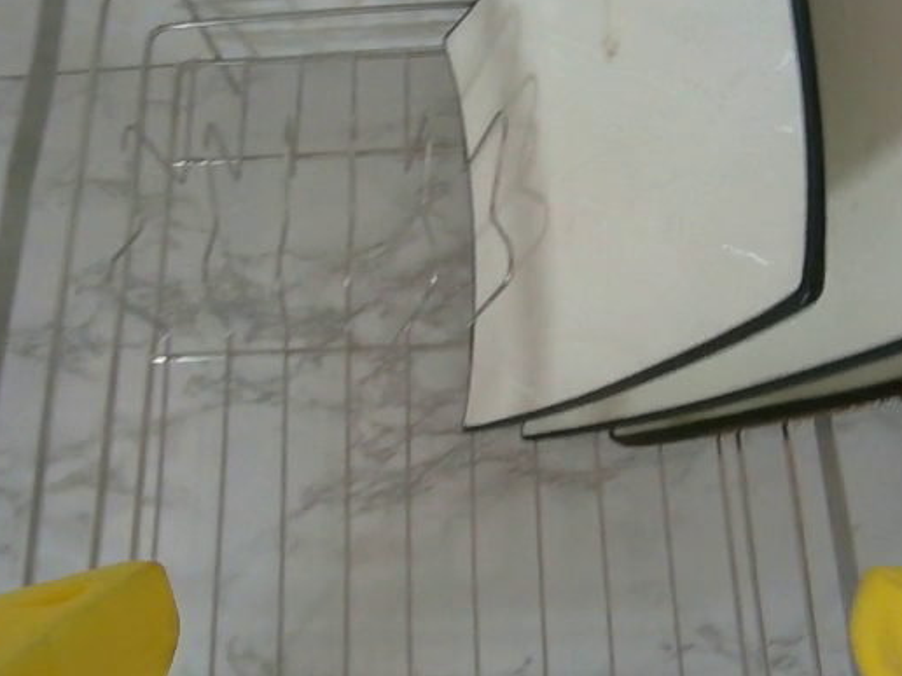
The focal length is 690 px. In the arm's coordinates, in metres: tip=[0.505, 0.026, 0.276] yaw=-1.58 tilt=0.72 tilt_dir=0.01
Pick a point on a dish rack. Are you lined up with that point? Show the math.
Dish rack: pixel (219, 381)
Spot straight below the gripper: (524, 557)
Offset right in the image: about -0.162 m
Offset up in the image: about 0.090 m
Image right, in the arm's axes = (cos(yaw), sin(yaw)) = (cos(-1.58), sin(-1.58)) = (-0.009, -1.000)
Image up, in the arm's axes = (-sin(yaw), cos(yaw)) = (1.000, -0.009)
Move = offset right * image right + offset up * image up = -0.162 * (-0.009, -1.000) + 0.090 * (1.000, -0.009) = (0.091, 0.161) m
Target = tip + move = (0.505, 0.026) + (0.091, 0.161) = (0.596, 0.187) m
Length of the move = sqrt(0.091^2 + 0.161^2) = 0.185 m
Lined up (within 0.02 m)? 0.185 >= 0.02, so no
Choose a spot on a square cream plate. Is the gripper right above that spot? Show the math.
Square cream plate: pixel (631, 58)
Spot straight below the gripper: (524, 557)
Offset right in the image: about 0.038 m
Offset up in the image: about 0.157 m
Image right, in the arm's axes = (cos(yaw), sin(yaw)) = (cos(-1.58), sin(-1.58)) = (-0.009, -1.000)
Image up, in the arm's axes = (-sin(yaw), cos(yaw)) = (1.000, -0.009)
Move = offset right * image right + offset up * image up = 0.038 * (-0.009, -1.000) + 0.157 * (1.000, -0.009) = (0.157, -0.039) m
Target = tip + move = (0.505, 0.026) + (0.157, -0.039) = (0.662, -0.013) m
Length of the move = sqrt(0.157^2 + (-0.039)^2) = 0.162 m
Lined up (within 0.02 m)? 0.162 >= 0.02, so no
